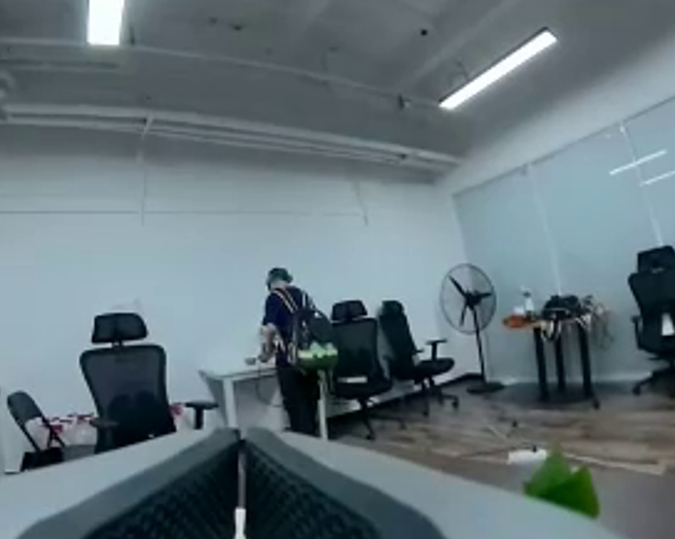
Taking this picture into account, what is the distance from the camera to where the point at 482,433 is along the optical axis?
9.457 ft

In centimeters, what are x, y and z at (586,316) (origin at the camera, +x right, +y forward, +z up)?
(211.9, 305.9, -40.5)

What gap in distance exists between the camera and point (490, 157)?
14.540 ft

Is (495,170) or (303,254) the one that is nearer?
(303,254)

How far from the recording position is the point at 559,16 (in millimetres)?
3358

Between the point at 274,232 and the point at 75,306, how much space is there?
1.945m

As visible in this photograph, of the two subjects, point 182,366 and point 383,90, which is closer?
point 182,366

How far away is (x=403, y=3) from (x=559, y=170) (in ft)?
7.482

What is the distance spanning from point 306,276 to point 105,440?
2.457m

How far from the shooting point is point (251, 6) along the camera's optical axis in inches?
110.84

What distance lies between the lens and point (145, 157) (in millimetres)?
2986

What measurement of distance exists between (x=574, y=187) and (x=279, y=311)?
320.0 cm

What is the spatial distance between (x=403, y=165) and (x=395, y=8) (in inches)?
70.91

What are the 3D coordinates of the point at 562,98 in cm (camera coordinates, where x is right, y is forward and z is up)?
(244.3, 365.4, 173.0)

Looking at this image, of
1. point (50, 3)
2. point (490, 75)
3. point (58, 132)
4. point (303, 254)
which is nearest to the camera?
point (50, 3)

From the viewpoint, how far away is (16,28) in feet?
6.517

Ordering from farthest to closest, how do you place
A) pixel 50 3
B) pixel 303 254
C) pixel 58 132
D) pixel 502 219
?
pixel 502 219, pixel 303 254, pixel 58 132, pixel 50 3

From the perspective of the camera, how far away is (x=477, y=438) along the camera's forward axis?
110.70 inches

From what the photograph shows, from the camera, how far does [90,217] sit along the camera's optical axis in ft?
8.645

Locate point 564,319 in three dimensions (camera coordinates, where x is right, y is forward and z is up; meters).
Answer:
(1.917, 3.087, -0.421)

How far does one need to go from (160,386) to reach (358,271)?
2535mm

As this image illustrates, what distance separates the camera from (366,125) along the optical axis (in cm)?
437.7
